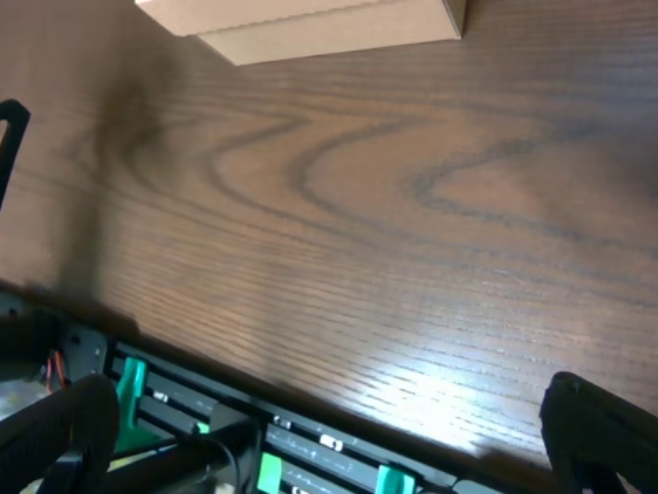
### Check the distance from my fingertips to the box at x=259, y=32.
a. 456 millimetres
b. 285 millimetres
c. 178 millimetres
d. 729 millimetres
b.

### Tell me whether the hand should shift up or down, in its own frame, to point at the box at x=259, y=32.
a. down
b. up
b.

